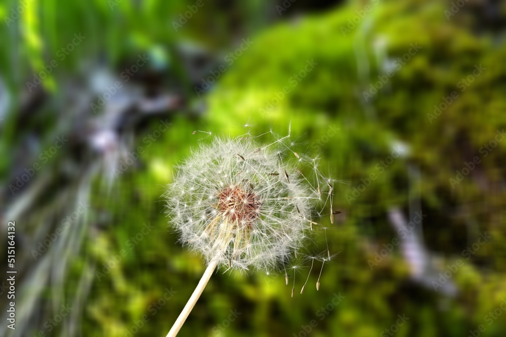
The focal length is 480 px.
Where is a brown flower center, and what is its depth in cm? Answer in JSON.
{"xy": [239, 205], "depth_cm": 14.9}
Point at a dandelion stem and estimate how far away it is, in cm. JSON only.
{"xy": [193, 299], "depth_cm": 13.1}
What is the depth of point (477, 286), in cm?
21.9
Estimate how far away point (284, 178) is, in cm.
16.2
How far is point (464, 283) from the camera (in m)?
0.221
